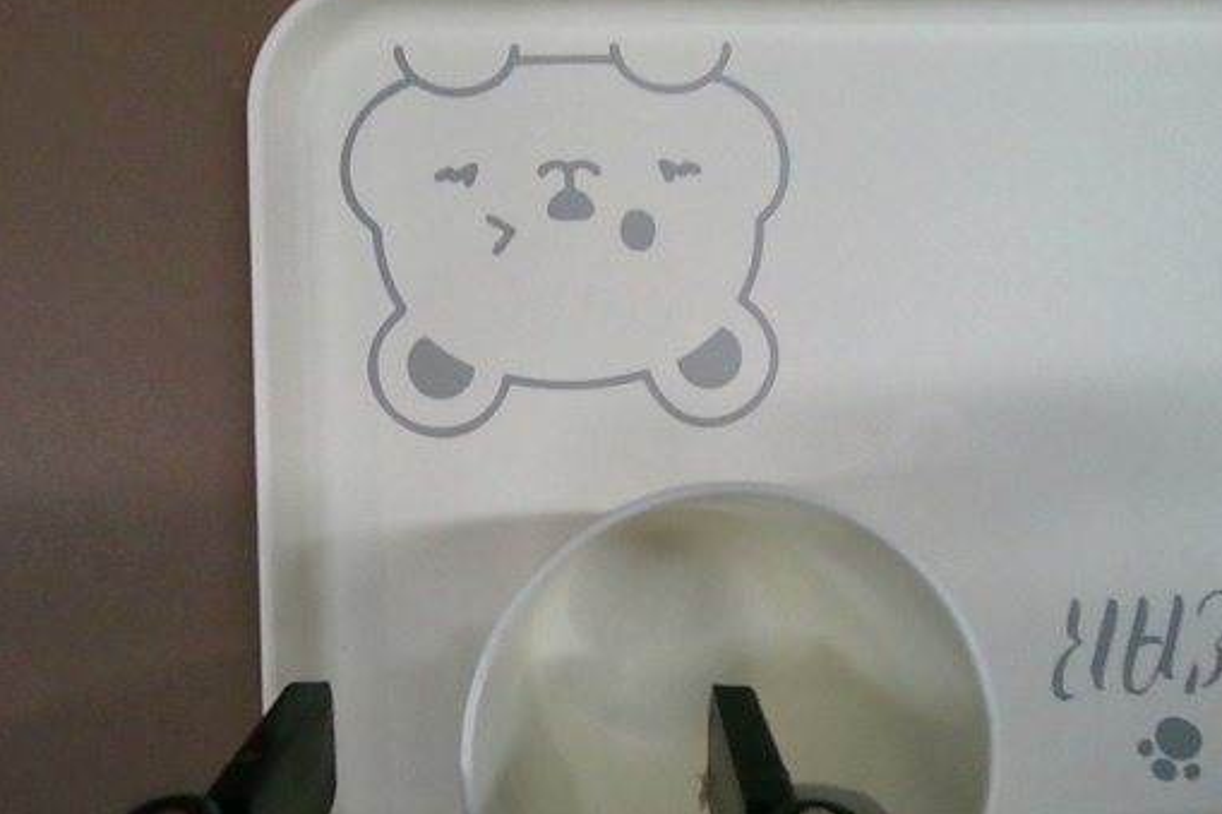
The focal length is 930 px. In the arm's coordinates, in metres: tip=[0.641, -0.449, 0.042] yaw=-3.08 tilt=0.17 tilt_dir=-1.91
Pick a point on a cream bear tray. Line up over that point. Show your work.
Cream bear tray: pixel (956, 250)
Where the gripper would land: (518, 758)
Offset right in the picture ≈ 0.107 m
Offset up in the picture ≈ 0.101 m
Picture right, in the arm's axes = (cos(yaw), sin(yaw)) = (cos(-3.08), sin(-3.08)) = (-0.998, -0.062)
Picture up, in the arm's axes = (-sin(yaw), cos(yaw)) = (0.062, -0.998)
Move = offset right × picture right + offset up × picture up = 0.107 × (-0.998, -0.062) + 0.101 × (0.062, -0.998) = (-0.101, -0.107) m
Goal = tip + move = (0.641, -0.449) + (-0.101, -0.107) = (0.540, -0.556) m
Length of the move = √((-0.101)² + (-0.107)²) = 0.147 m
Already lined up (within 0.02 m)? 0.147 ≥ 0.02, so no
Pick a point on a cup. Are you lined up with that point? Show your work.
Cup: pixel (704, 587)
Where the gripper would land: (518, 758)
Offset right in the picture ≈ 0.042 m
Offset up in the picture ≈ 0.024 m
Picture right, in the arm's axes = (cos(yaw), sin(yaw)) = (cos(-3.08), sin(-3.08)) = (-0.998, -0.062)
Picture up, in the arm's axes = (-sin(yaw), cos(yaw)) = (0.062, -0.998)
Move = offset right × picture right + offset up × picture up = 0.042 × (-0.998, -0.062) + 0.024 × (0.062, -0.998) = (-0.040, -0.027) m
Goal = tip + move = (0.641, -0.449) + (-0.040, -0.027) = (0.601, -0.476) m
Length of the move = √((-0.040)² + (-0.027)²) = 0.048 m
Lined up (within 0.02 m)? 0.048 ≥ 0.02, so no
